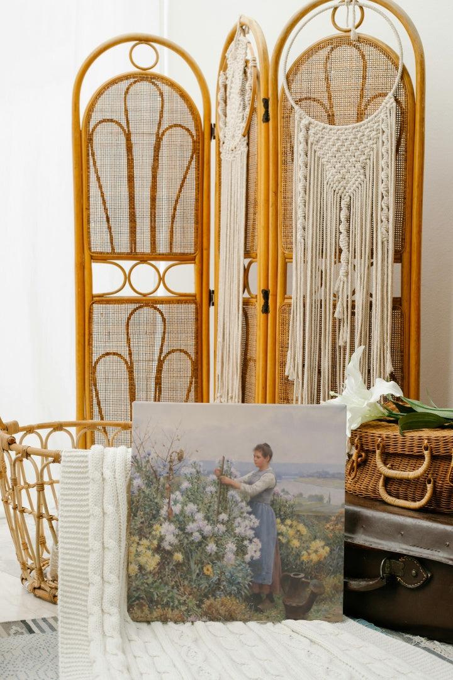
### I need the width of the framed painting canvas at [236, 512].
41 centimeters.

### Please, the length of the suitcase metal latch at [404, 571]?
9 centimeters.

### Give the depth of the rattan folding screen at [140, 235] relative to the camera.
271 centimeters.

